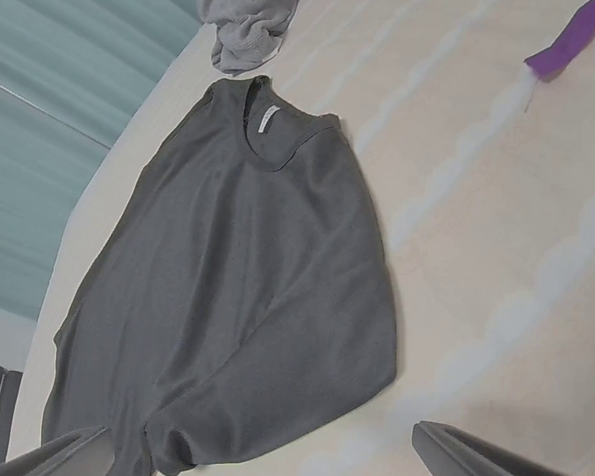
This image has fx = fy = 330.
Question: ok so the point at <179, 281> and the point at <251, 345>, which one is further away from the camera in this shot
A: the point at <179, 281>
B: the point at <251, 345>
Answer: A

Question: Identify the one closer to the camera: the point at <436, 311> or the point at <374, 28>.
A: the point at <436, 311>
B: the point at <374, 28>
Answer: A

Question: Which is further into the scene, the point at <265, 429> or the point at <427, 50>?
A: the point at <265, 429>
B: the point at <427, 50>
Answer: B

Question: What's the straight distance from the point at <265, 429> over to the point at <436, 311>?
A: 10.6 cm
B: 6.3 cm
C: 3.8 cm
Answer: A

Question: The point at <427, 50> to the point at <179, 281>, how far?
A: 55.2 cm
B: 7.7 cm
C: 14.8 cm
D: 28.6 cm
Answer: D

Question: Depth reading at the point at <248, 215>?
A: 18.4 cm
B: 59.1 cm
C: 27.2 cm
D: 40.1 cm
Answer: C

